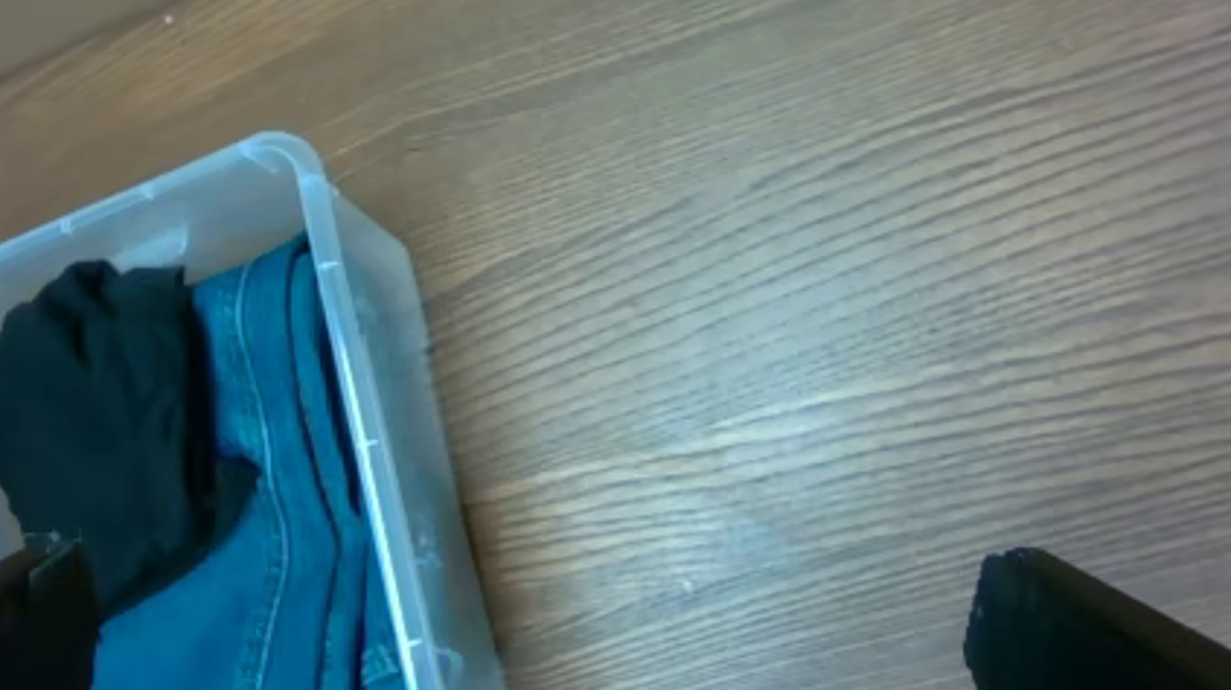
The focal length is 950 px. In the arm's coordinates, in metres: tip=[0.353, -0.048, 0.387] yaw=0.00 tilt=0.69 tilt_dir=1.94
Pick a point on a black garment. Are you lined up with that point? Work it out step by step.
Black garment: at (91, 379)
Spot straight below the gripper: (768, 480)
Offset right in the picture ≈ -0.315 m
Offset up in the picture ≈ 0.047 m
Picture right, in the arm's axes = (cos(yaw), sin(yaw)) = (cos(0.00), sin(0.00)) = (1.000, 0.000)
Picture up, in the arm's axes = (-sin(yaw), cos(yaw)) = (0.000, 1.000)
Move = offset right · picture right + offset up · picture up = -0.315 · (1.000, 0.000) + 0.047 · (0.000, 1.000) = (-0.315, 0.047) m
Goal = tip + move = (0.353, -0.048) + (-0.315, 0.047) = (0.038, -0.001) m
Distance to move = √((-0.315)² + 0.047²) = 0.318 m
Lined up (within 0.02 m)? 0.318 ≥ 0.02, so no
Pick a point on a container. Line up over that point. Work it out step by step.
Container: at (234, 205)
Spot straight below the gripper: (768, 480)
Offset right in the picture ≈ -0.244 m
Offset up in the picture ≈ 0.132 m
Picture right, in the arm's axes = (cos(yaw), sin(yaw)) = (cos(0.00), sin(0.00)) = (1.000, 0.000)
Picture up, in the arm's axes = (-sin(yaw), cos(yaw)) = (0.000, 1.000)
Move = offset right · picture right + offset up · picture up = -0.244 · (1.000, 0.000) + 0.132 · (0.000, 1.000) = (-0.244, 0.132) m
Goal = tip + move = (0.353, -0.048) + (-0.244, 0.132) = (0.109, 0.084) m
Distance to move = √((-0.244)² + 0.132²) = 0.277 m
Lined up already (within 0.02 m)? 0.277 ≥ 0.02, so no
